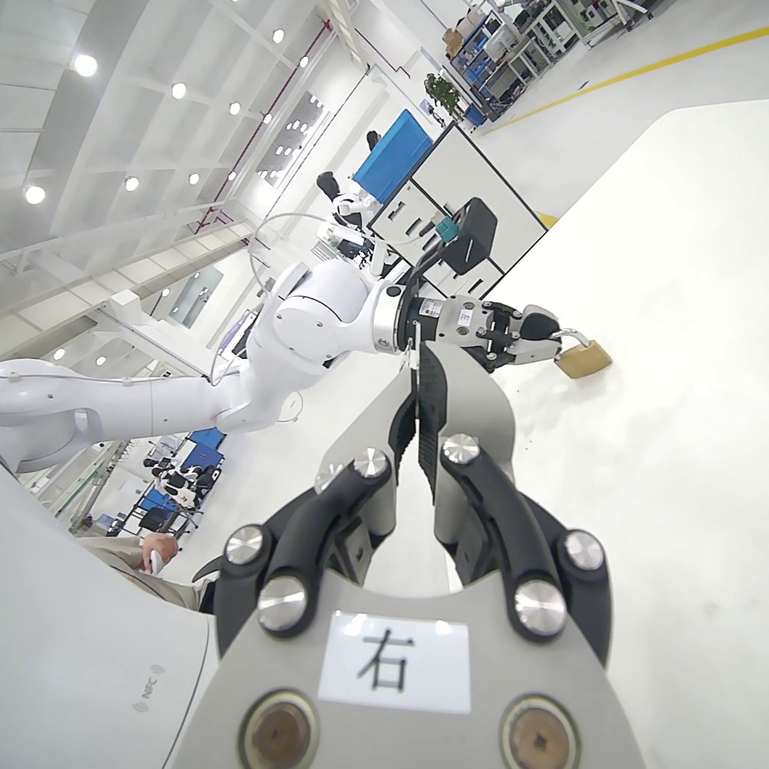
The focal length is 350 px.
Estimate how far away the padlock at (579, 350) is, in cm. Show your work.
Real span ≈ 4.1 cm
Opposite edges: (560, 368), (591, 340)
Span in pixels = √((591 - 560)² + (368 - 340)²) = 42 px
Depth = focal length × real span / span in pixels = 350 × 4.1 / 42 = 34.2 cm
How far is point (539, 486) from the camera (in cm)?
33.7
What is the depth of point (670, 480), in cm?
24.4
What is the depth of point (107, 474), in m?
4.572
